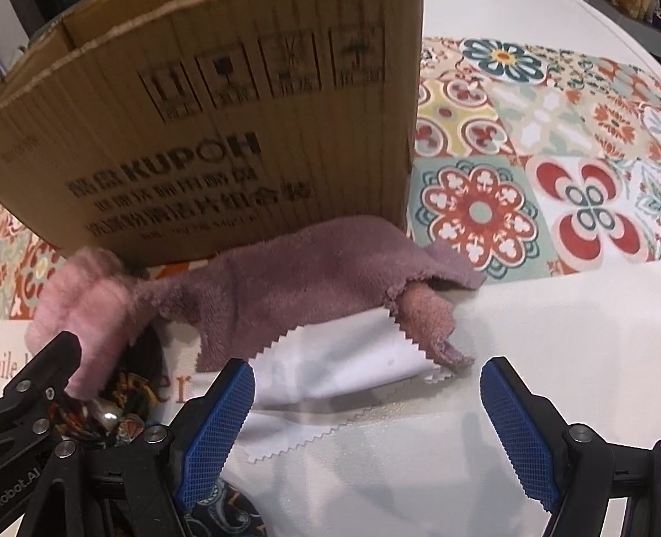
the spot at 619,231 depth (from camera) (centimeters) = 19
the spot at 470,303 → the spot at 452,156 length (centimeters) = 11
the spot at 452,156 depth (from camera) (centimeters) = 23
nearer to lens (the spot at 298,251 / the spot at 382,353) = spot at 382,353
